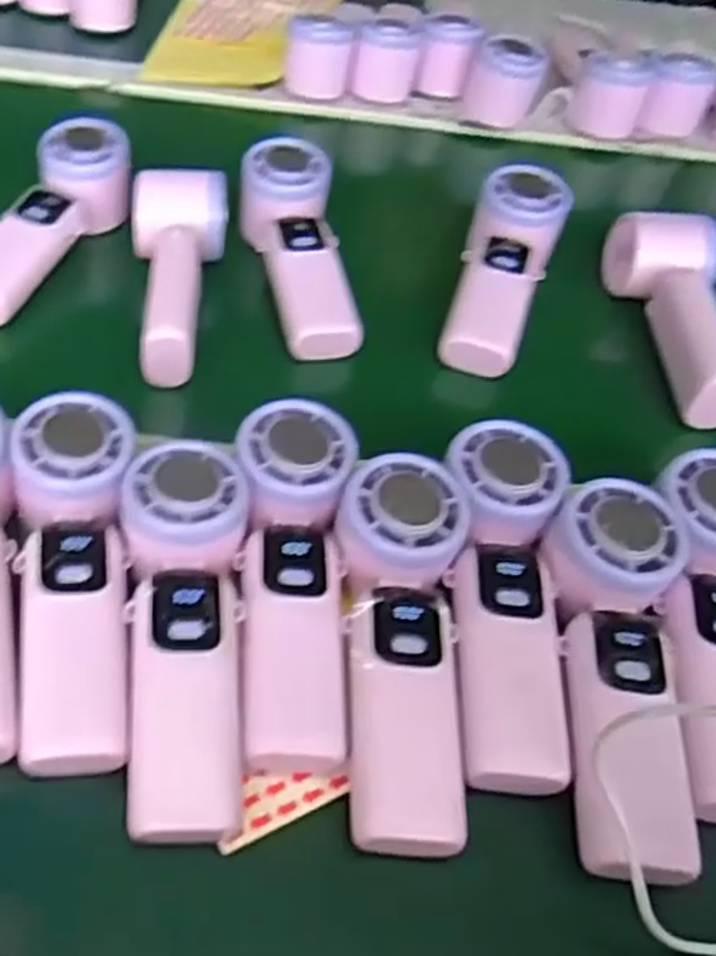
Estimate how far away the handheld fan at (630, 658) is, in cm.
39.2
